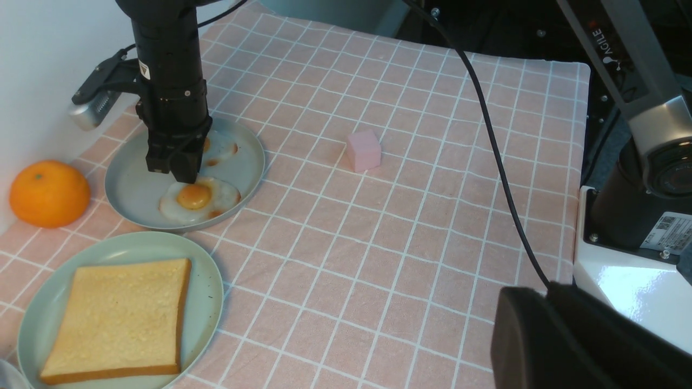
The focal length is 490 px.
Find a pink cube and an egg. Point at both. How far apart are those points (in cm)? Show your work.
Pink cube: at (364, 149), depth ≈ 62.0 cm
Egg: at (195, 201), depth ≈ 59.1 cm
Offset in the image plane ≈ 21.5 cm
Depth offset = 62.0 - 59.1 = 2.9 cm
Straight-line distance = √(offset in the image plane² + depth offset²) = √(21.5² + 2.9²) = 21.7 cm
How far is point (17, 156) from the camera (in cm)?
56.5
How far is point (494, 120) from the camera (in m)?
0.719
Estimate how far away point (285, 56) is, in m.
0.825
